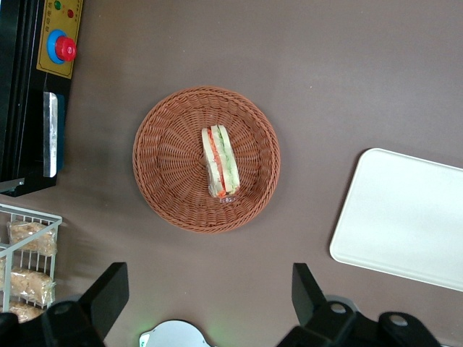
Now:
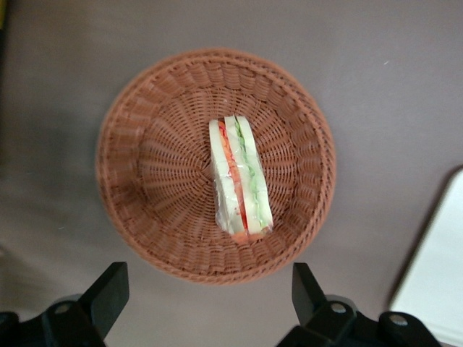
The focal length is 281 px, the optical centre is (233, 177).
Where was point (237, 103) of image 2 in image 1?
[219, 116]
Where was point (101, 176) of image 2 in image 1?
[136, 166]
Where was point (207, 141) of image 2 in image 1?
[201, 141]
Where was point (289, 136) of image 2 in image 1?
[252, 136]
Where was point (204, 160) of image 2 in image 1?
[200, 154]
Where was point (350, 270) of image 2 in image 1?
[301, 223]
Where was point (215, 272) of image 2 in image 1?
[210, 225]
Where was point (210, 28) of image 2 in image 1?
[200, 71]
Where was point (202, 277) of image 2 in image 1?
[202, 229]
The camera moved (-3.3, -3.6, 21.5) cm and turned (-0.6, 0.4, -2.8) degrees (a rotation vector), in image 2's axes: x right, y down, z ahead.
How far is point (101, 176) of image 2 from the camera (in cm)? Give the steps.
Same point in image 1: (136, 166)
Lens distortion: small
Without the rotation = (136, 166) rotated by (0.6, -0.4, 2.8) degrees = (134, 158)
Parallax in x = 134 - 101 = 33 px
Pixels from centre = 134 - 233 = -99 px
Depth = (focal length · move right - pixels from centre · move ahead) / parallax = (281 · (-3.3) - (-99) · 21.5) / 33 = (-927.3 - (-2128.5)) / 33 = 1201.2 / 33 = 36.4 cm
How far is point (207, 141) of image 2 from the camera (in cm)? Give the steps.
Same point in image 1: (201, 141)
Lens distortion: small
Without the rotation = (201, 141) rotated by (0.6, -0.4, 2.8) degrees = (201, 136)
Parallax in x = 201 - 207 = -6 px, too small to triangulate
Depth ≈ 38.7 cm
